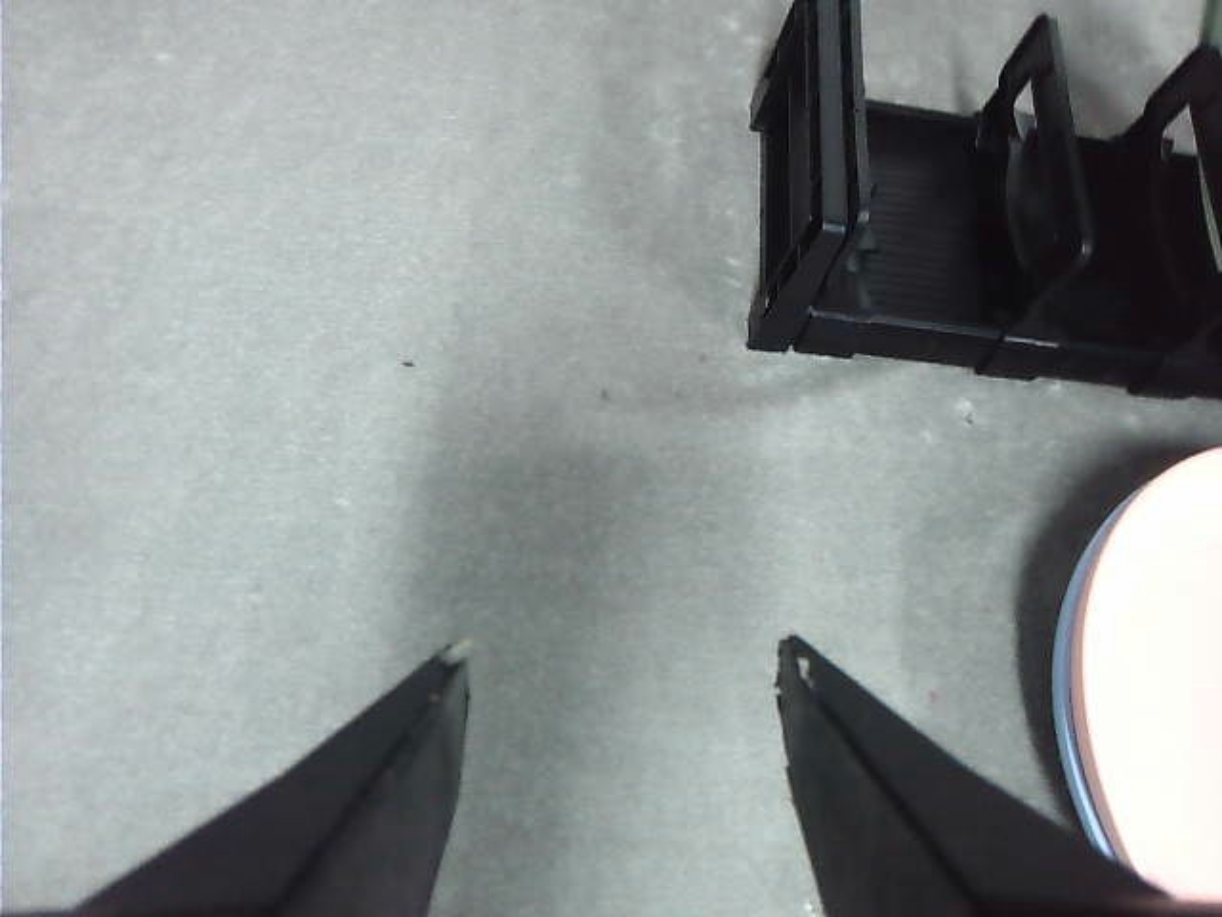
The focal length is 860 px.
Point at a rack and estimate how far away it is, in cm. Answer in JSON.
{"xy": [898, 191], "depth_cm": 37.0}
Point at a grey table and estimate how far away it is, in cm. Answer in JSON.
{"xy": [289, 287], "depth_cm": 32.0}
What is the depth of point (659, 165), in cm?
36.5
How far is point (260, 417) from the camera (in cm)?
30.1
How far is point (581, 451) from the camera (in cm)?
31.5
